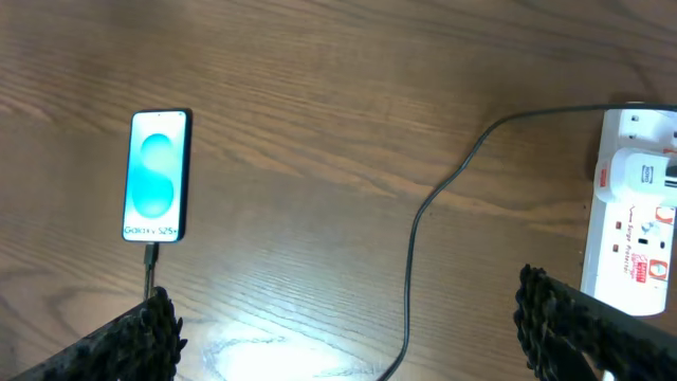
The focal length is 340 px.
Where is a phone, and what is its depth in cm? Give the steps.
Pixel: (159, 160)
Opposite edges: (153, 242), (161, 110)
Apparent size = sqrt((161 - 153)^2 + (242 - 110)^2) = 132 px
Physical size ≈ 15.8 cm
Depth = focal length * physical size / apparent size = 340 * 15.8 / 132 = 40.7 cm
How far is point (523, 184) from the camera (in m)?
0.36
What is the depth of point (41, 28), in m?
0.46
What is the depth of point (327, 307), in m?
0.37
